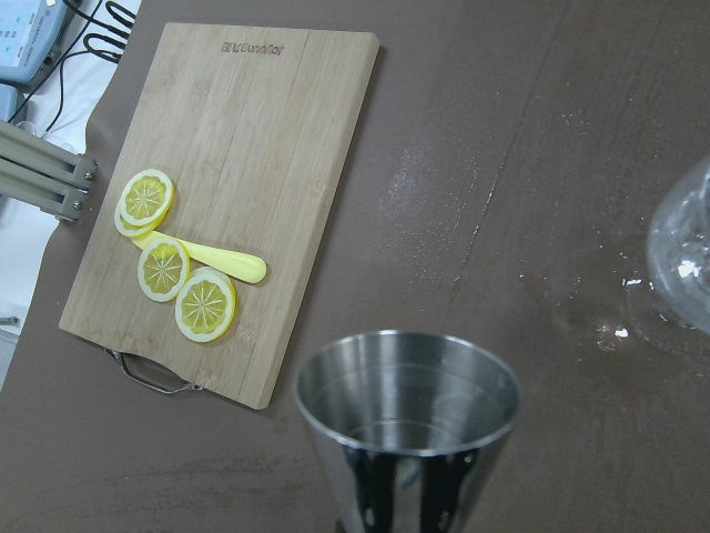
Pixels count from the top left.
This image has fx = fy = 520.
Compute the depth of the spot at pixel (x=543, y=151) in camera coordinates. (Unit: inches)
15.0 in
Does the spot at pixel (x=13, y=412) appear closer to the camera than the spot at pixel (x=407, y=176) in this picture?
no
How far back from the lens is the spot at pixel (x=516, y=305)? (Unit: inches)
14.4 in
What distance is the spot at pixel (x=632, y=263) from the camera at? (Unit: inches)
13.6 in
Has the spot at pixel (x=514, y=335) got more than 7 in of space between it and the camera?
yes
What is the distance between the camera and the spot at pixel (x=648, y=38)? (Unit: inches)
14.6 in
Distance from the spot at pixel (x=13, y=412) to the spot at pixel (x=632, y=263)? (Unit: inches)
22.8 in
